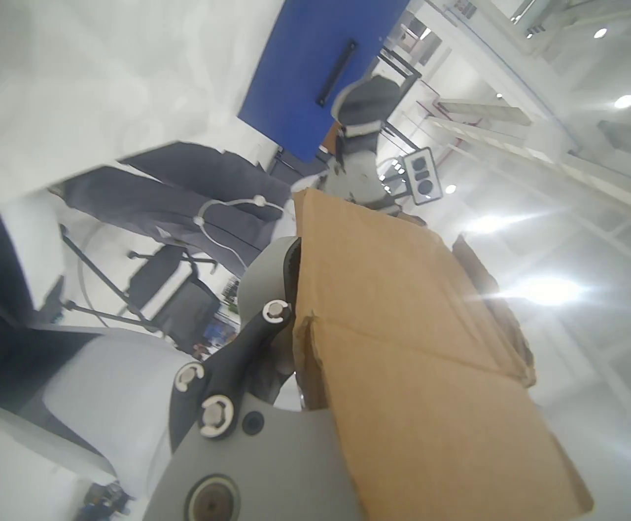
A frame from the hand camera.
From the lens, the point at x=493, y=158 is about 563 cm away.
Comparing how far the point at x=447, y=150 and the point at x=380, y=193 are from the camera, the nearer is the point at x=380, y=193.
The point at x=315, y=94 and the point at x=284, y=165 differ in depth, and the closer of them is the point at x=315, y=94.
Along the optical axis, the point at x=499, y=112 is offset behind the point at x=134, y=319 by 365 cm.
